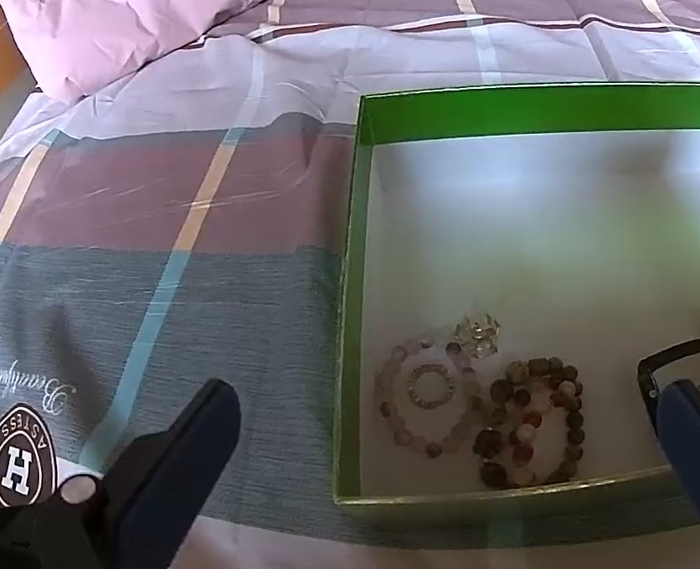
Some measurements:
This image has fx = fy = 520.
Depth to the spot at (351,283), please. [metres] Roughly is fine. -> approximately 0.21 m
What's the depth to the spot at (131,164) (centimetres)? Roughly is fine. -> approximately 40 cm
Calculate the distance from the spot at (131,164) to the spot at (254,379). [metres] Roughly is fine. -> approximately 0.24 m
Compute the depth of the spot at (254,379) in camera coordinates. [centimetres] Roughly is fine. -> approximately 27 cm
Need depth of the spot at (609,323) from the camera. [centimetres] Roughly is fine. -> approximately 24 cm
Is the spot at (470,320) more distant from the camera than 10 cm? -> yes
